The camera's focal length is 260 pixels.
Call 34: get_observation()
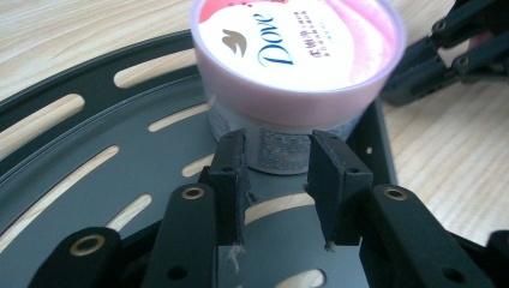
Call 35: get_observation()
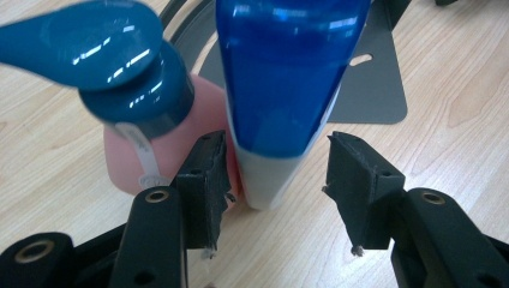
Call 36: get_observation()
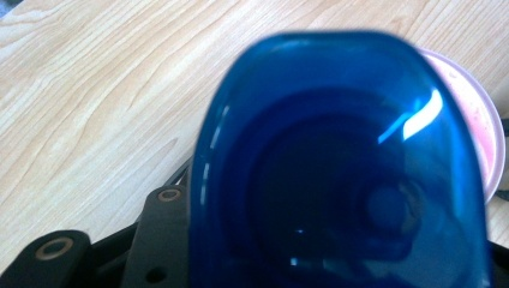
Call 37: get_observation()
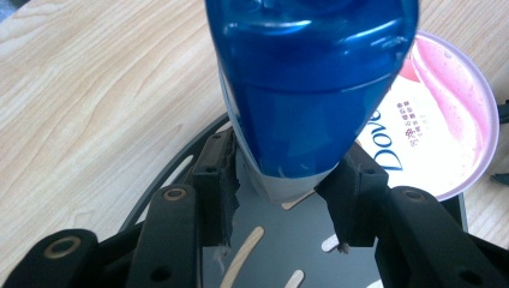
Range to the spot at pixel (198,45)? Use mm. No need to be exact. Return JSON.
{"value_mm": 224}
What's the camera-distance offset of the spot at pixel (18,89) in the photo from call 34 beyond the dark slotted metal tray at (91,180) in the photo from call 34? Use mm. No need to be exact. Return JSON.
{"value_mm": 34}
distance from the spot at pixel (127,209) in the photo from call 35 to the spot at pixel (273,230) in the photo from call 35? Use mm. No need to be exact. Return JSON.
{"value_mm": 112}
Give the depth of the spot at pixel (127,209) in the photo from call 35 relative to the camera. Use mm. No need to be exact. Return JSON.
{"value_mm": 199}
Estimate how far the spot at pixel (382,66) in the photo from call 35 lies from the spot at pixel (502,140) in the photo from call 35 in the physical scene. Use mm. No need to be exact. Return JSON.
{"value_mm": 115}
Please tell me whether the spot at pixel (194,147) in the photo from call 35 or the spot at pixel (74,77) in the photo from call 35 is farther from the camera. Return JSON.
{"value": "spot at pixel (194,147) in the photo from call 35"}
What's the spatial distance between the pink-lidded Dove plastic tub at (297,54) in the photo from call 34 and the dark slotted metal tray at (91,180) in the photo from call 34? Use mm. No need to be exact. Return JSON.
{"value_mm": 131}
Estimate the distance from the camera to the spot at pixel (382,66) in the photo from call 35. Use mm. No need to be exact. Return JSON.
{"value_mm": 242}
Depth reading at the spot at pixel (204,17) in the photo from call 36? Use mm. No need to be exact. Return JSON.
{"value_mm": 222}
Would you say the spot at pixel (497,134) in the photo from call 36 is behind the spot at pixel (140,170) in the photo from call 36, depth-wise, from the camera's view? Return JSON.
{"value": false}
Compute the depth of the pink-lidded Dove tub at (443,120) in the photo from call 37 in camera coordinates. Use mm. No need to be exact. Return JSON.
{"value_mm": 131}
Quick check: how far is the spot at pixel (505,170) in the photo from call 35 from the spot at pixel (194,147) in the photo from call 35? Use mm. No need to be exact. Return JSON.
{"value_mm": 252}
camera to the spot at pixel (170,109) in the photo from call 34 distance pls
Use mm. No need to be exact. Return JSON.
{"value_mm": 175}
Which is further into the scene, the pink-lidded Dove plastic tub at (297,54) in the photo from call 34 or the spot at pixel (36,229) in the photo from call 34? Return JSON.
{"value": "spot at pixel (36,229) in the photo from call 34"}
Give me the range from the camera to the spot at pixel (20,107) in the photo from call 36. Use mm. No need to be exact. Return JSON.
{"value_mm": 210}
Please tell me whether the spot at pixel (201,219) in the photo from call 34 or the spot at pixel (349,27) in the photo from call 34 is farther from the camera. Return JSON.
{"value": "spot at pixel (349,27) in the photo from call 34"}
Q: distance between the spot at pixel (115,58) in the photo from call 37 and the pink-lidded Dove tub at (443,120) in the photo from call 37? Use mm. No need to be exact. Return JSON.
{"value_mm": 243}
